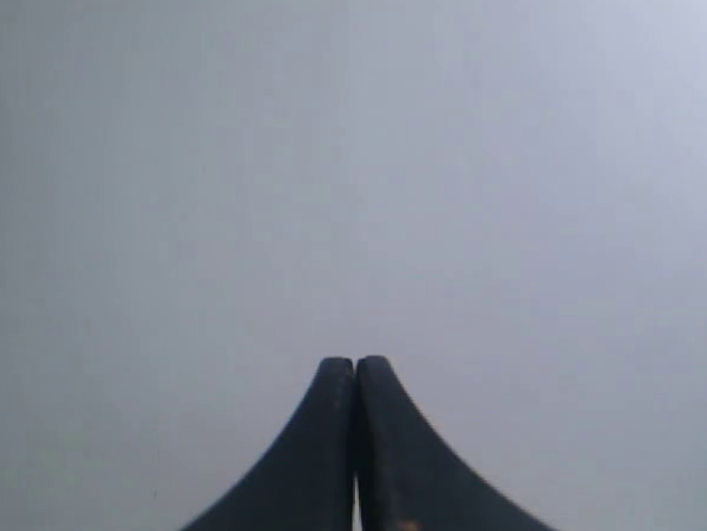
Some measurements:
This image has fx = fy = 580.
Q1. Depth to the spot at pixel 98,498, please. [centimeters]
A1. 69.1cm

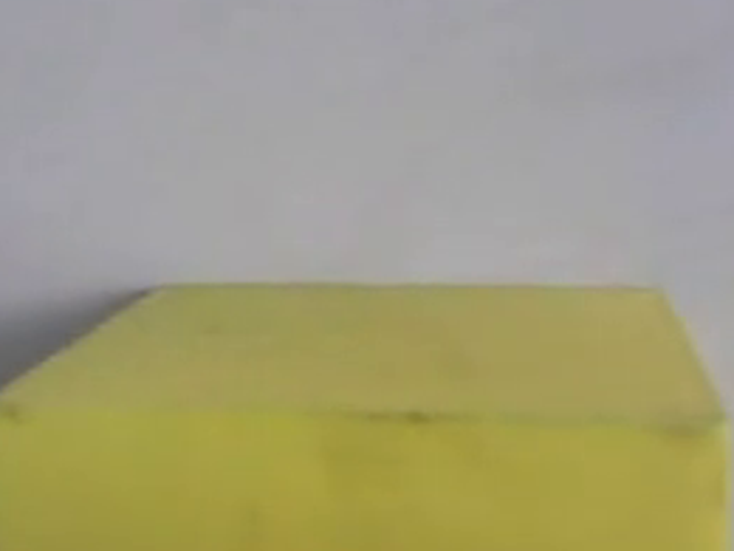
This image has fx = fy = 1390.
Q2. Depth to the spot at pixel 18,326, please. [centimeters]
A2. 17.9cm

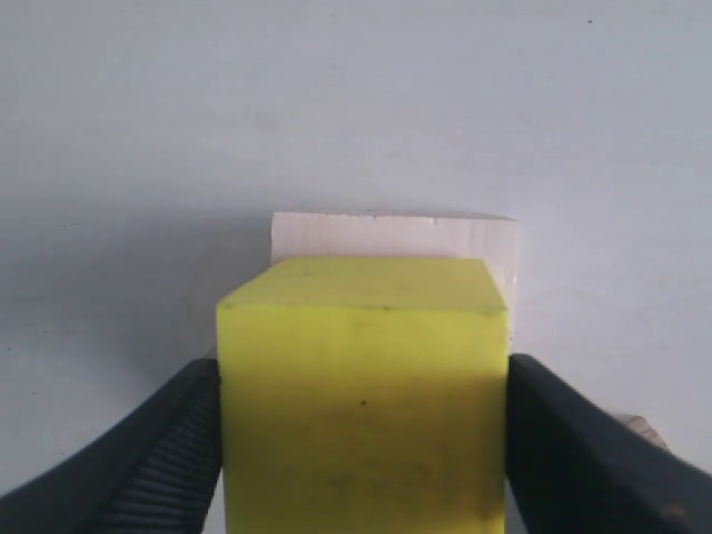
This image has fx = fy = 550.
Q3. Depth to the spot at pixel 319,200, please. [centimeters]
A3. 26.6cm

